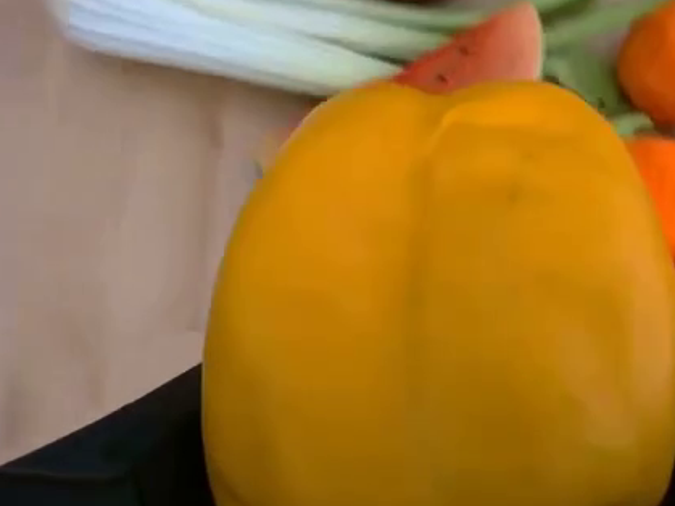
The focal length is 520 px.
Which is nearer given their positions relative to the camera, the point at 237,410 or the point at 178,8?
the point at 237,410

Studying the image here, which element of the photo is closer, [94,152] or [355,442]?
[355,442]

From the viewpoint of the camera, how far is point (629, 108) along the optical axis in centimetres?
28.3

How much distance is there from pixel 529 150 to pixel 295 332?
3.7 cm

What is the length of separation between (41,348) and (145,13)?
0.549 feet

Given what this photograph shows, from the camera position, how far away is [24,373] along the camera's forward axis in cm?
26.4

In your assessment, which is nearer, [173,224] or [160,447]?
[160,447]

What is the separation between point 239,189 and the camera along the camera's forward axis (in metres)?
0.281

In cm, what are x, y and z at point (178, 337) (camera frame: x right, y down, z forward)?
(-8.0, 4.3, 27.0)

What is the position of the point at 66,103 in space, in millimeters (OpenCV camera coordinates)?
(-138, -76, 281)

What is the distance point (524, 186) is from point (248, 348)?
39 mm

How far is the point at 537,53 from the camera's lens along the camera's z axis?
23.3 centimetres

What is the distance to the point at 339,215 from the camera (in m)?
0.065

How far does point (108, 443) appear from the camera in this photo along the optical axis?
63 mm

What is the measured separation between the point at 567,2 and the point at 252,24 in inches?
6.72

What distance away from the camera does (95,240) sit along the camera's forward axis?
273 mm

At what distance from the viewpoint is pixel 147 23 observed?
0.247 metres
